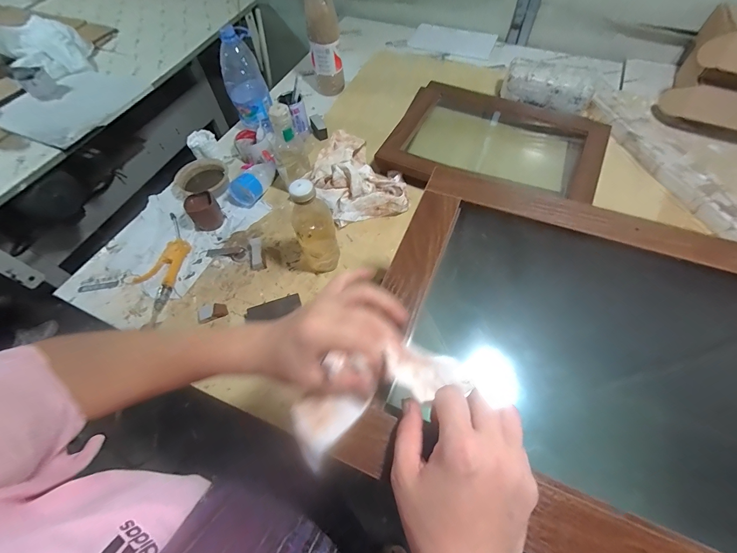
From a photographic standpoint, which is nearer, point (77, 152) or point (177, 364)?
point (177, 364)

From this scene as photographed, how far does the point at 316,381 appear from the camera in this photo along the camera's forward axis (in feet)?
0.873

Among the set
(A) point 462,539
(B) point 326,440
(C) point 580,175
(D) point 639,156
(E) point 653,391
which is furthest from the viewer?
(D) point 639,156

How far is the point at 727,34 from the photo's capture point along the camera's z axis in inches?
29.92

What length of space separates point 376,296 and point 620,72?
1291 mm

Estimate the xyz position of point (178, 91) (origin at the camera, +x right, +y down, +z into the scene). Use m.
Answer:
(-0.930, -0.906, 1.571)

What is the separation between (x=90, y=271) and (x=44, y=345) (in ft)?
1.730

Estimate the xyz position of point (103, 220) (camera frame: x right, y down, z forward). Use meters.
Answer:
(-1.282, -0.272, 1.549)

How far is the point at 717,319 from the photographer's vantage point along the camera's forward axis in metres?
0.400

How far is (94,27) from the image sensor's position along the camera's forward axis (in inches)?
52.34

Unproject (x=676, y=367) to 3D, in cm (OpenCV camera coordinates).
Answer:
(42.1, 12.4, 43.8)

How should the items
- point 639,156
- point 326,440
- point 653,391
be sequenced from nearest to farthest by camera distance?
point 326,440 < point 653,391 < point 639,156

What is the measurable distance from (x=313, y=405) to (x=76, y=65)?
1.596 meters

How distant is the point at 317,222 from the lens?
56.4 centimetres

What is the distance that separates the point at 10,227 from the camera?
1147 mm

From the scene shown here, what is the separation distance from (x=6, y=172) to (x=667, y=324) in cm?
156.0

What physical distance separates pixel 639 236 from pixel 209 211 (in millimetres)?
759

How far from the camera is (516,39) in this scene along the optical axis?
1125 mm

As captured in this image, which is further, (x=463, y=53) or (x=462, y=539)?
(x=463, y=53)

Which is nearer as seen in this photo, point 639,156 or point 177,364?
point 177,364

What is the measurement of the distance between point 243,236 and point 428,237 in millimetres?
517

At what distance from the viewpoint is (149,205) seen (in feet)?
2.676

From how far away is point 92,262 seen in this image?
735 millimetres
